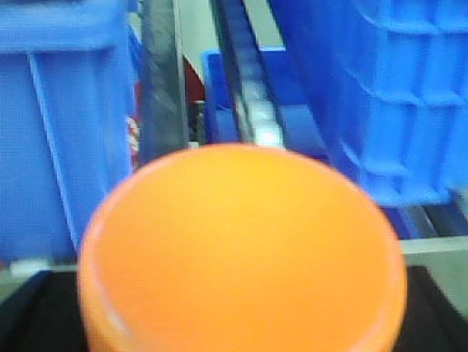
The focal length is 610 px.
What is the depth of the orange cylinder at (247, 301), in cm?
8.2
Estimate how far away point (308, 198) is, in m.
0.091
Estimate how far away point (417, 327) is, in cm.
8.8
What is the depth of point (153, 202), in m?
0.090
